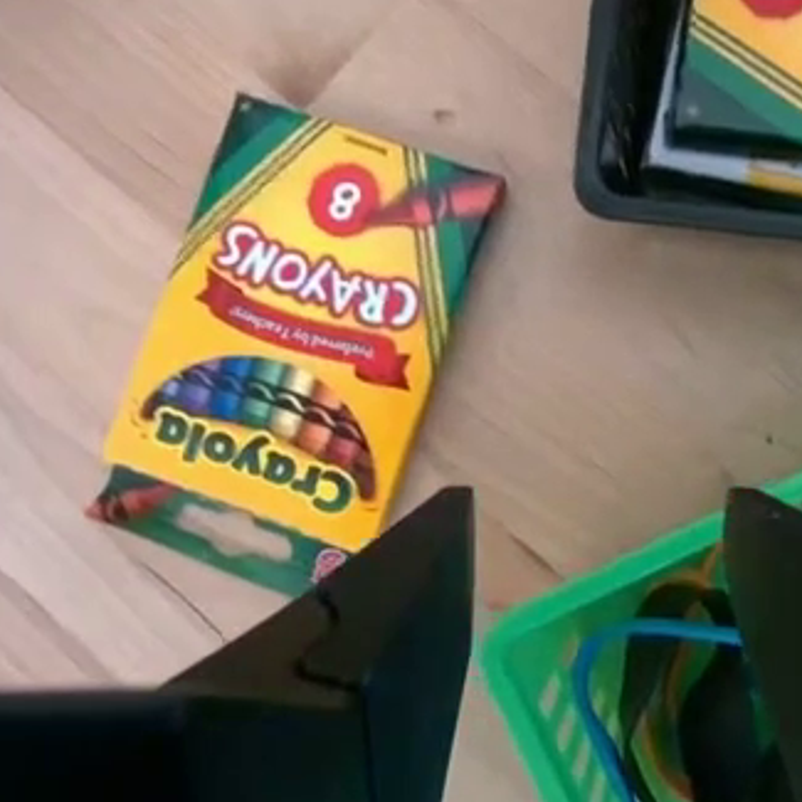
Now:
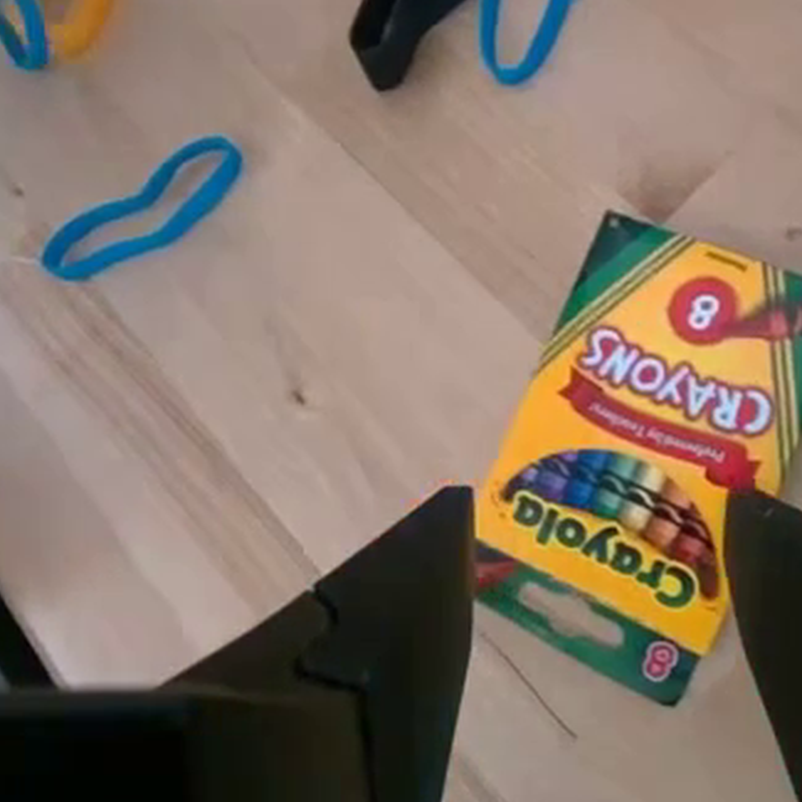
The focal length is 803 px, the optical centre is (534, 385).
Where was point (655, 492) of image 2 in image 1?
[304, 395]
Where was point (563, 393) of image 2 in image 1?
[201, 298]
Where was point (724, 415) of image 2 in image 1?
[370, 310]
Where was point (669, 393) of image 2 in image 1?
[313, 290]
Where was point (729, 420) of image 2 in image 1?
[376, 314]
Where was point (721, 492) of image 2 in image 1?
[372, 389]
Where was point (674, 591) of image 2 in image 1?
[332, 495]
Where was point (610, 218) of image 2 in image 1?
[242, 101]
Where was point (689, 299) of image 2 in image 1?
[329, 188]
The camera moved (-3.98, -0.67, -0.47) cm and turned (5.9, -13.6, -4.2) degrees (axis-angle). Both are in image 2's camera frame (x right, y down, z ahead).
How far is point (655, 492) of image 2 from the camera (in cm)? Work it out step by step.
Same point in image 1: (304, 395)
Lens distortion: small
Corrected for the turn = (304, 395) rotated by (-5.9, 13.6, 4.2) degrees = (497, 467)
Parallax in x = 497 - 655 = -158 px
Pixels from centre = 497 - 534 = -37 px
Depth = (focal length × move right - pixels from centre × move ahead) / parallax = (803 × (-3.98) - (-37) × (-0.47)) / (-158) = (-3195.94 - 17.39) / (-158) = -3213.33 / (-158) = 20.3 cm
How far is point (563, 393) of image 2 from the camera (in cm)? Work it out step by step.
Same point in image 1: (201, 298)
Lens distortion: small
Corrected for the turn = (201, 298) rotated by (-5.9, 13.6, 4.2) degrees = (413, 369)
Parallax in x = 413 - 563 = -150 px
Pixels from centre = 413 - 534 = -121 px
Depth = (focal length × move right - pixels from centre × move ahead) / parallax = (803 × (-3.98) - (-121) × (-0.47)) / (-150) = (-3195.94 - 56.87) / (-150) = -3252.81 / (-150) = 21.7 cm
